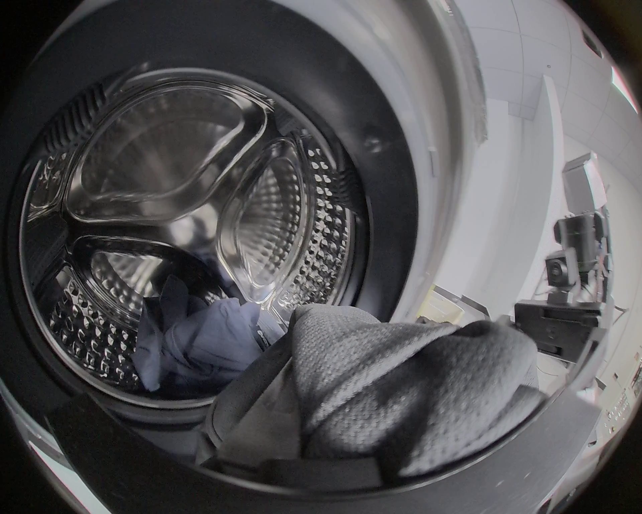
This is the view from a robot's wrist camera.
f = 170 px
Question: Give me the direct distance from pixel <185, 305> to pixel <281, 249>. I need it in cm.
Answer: 25.5 cm.

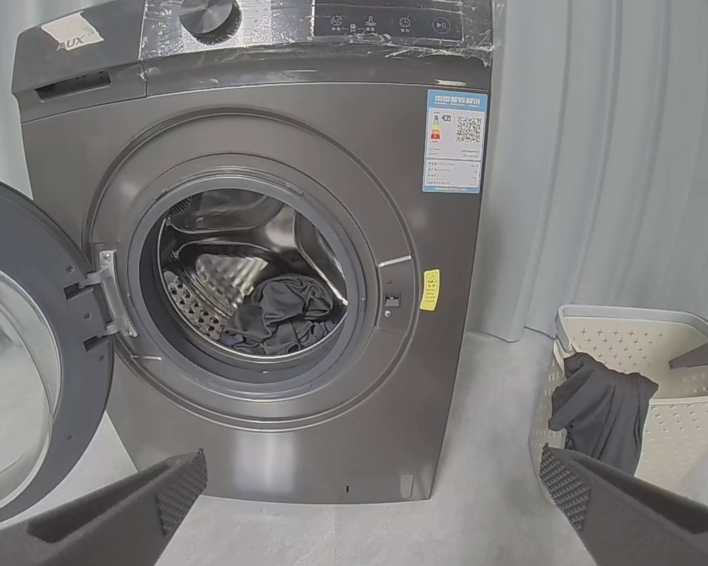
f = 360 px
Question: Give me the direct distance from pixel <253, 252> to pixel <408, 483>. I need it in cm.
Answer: 54.6 cm.

